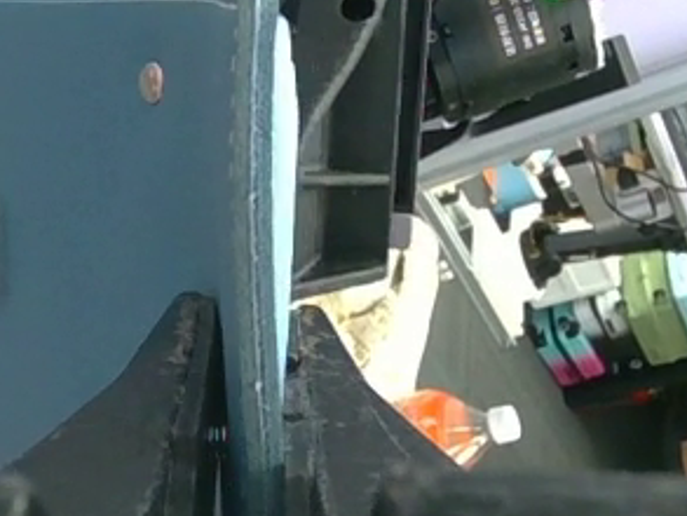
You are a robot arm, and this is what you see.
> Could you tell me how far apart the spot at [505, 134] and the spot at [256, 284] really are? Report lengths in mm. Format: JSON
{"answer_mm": 806}
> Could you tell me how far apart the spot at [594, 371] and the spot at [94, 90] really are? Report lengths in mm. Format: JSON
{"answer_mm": 5225}
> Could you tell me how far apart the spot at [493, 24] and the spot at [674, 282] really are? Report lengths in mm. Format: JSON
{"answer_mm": 4682}
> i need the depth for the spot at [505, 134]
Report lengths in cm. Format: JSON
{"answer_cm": 90.0}
